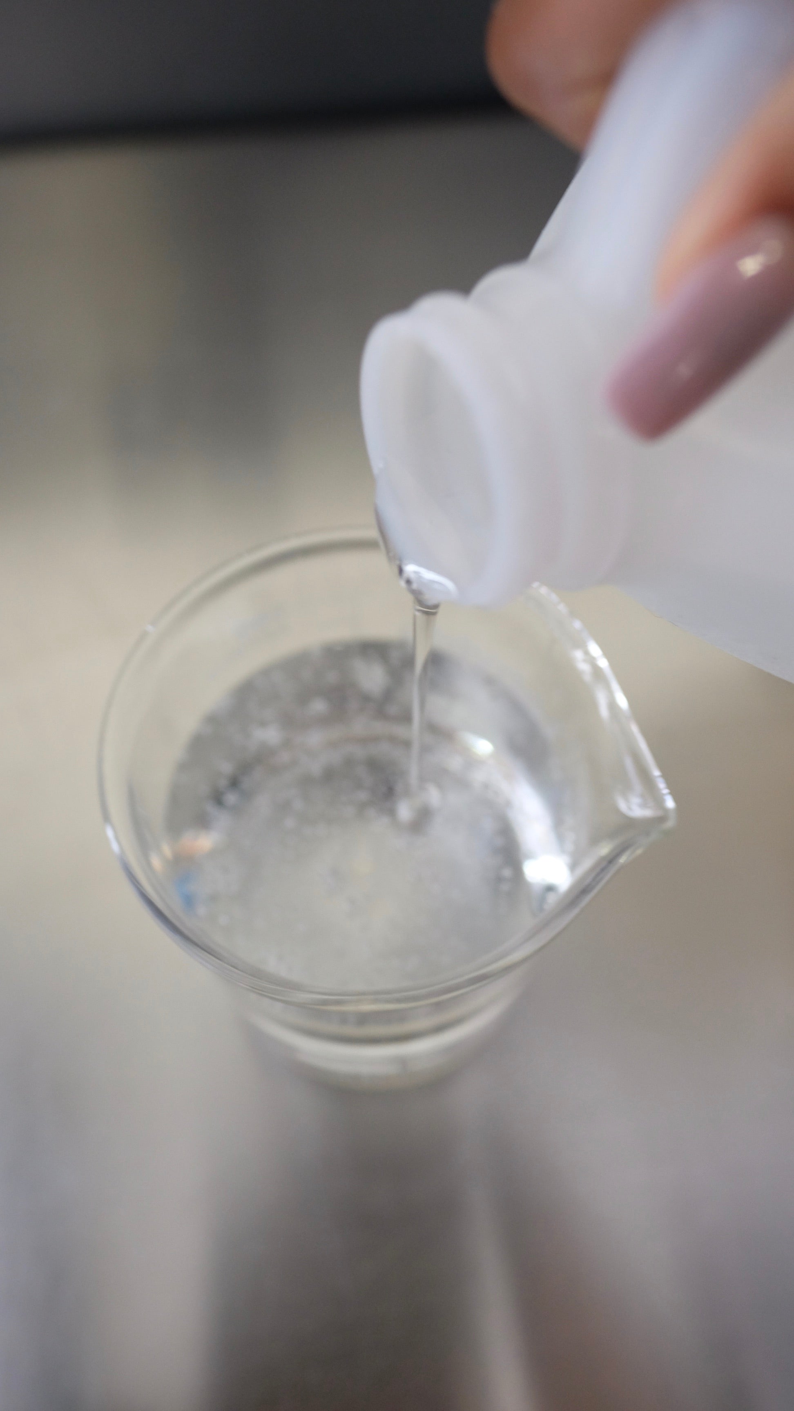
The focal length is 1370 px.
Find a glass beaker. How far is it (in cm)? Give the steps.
Pixel: (329, 780)
Edges: (113, 687), (584, 899)
Apparent span = √((584 − 113)² + (899 − 687)²) = 517 px
Physical span ≈ 6.5 cm
Depth = focal length × physical span / apparent span = 1370 × 6.5 / 517 = 17.2 cm
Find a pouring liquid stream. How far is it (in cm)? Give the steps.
Pixel: (420, 690)
Edges: (413, 802), (424, 604)
Apparent span = √((424 − 413)² + (802 − 604)²) = 198 px
Physical span ≈ 2.2 cm
Depth = focal length × physical span / apparent span = 1370 × 2.2 / 198 = 15.2 cm
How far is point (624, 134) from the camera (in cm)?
11.1
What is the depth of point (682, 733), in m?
0.189
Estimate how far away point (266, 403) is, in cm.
21.0
